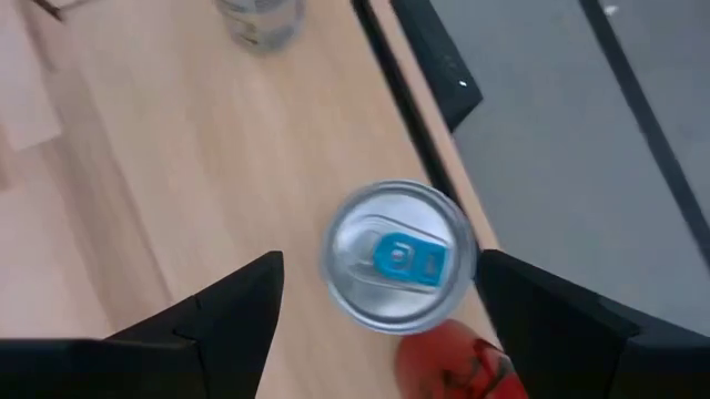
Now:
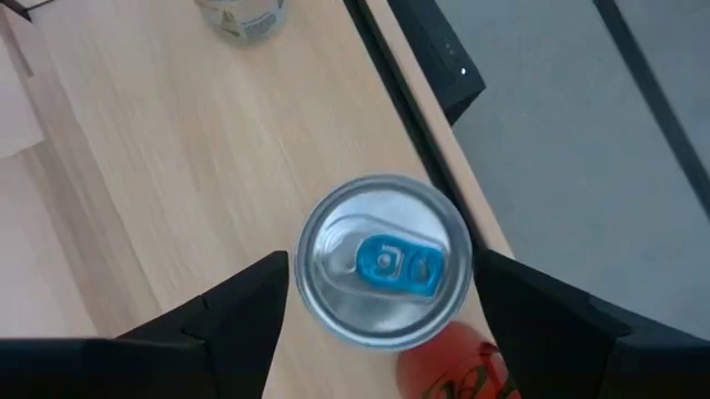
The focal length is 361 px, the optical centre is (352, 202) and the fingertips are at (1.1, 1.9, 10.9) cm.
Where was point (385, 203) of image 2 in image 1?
[398, 205]
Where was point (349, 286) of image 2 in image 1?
[366, 276]
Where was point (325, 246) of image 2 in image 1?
[345, 241]
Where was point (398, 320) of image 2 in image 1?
[408, 307]
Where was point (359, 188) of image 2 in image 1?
[376, 189]
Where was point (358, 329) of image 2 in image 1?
[372, 314]
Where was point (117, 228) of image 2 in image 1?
[130, 223]
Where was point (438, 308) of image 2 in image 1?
[443, 298]
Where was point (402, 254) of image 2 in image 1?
[413, 250]
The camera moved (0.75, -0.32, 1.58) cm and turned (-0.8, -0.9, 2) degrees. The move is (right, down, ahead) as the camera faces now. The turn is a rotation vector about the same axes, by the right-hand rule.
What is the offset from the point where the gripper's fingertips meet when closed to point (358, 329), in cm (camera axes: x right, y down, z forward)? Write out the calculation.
Match in image 1: (372, 314)
Lens distortion: small
With the camera's turn undone = (372, 314) rotated by (0.8, 0.9, -2) degrees = (381, 308)
Disparity in x = 381 − 358 = 23 px
Pixels from centre = 381 − 352 = 29 px
Depth = (focal length × move right − pixels from centre × move ahead) ÷ disparity = (361 × 0.75 − 29 × 1.58) ÷ 23 = (270.75 − 45.82) ÷ 23 = 224.93 ÷ 23 = 9.8 cm
Right of the camera = (x − centre x) × depth ÷ focal length = (358 − 352) × 9.8 ÷ 361 = 0.2 cm
Down from the camera = (y − centre y) × depth ÷ focal length = (329 − 202) × 9.8 ÷ 361 = 3.4 cm
From the fingertips = (right, down, depth) − fingertips = (0.2, 3.4, 9.8) − (1.1, 1.9, 10.9) = (-0.9, 1.5, -1.1) cm
Between the fingers? maybe
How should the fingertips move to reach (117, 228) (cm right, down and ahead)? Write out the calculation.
Match in image 1: (130, 223)
Lens distortion: small
With the camera's turn undone = (130, 223) rotated by (0.8, 0.9, -2) degrees = (139, 225)
Disparity in x = 139 − 117 = 22 px
Pixels from centre = 139 − 352 = -213 px
Depth = (focal length × move right − pixels from centre × move ahead) ÷ disparity = (361 × 0.75 − (-213) × 1.58) ÷ 22 = (270.75 − (-336.54)) ÷ 22 = 607.29 ÷ 22 = 27.6 cm
Right of the camera ≈ -18.2 cm
Down from the camera ≈ 2.1 cm
From the fingertips = (right, down, depth) − fingertips = (-18.2, 2.1, 27.6) − (1.1, 1.9, 10.9) = (-19.3, 0.2, 16.7) cm
Between the fingers? no
